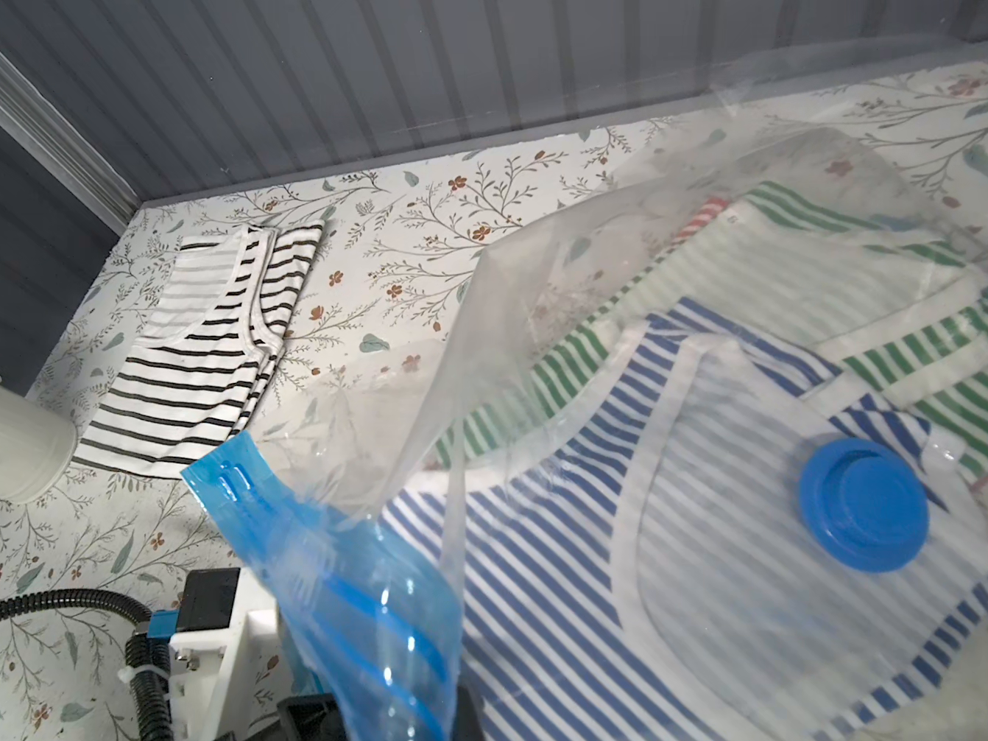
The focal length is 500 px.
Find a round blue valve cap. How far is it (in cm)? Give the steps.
Position in the image: (862, 492)
Endpoints: (823, 547), (906, 463)
Apparent span = sqrt((906 - 823)^2 + (547 - 463)^2) = 118 px
Real span ≈ 5.0 cm
Depth = focal length * real span / apparent span = 500 * 5.0 / 118 = 21.2 cm
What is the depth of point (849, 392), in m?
0.236
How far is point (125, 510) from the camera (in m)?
0.442
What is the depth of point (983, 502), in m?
0.223
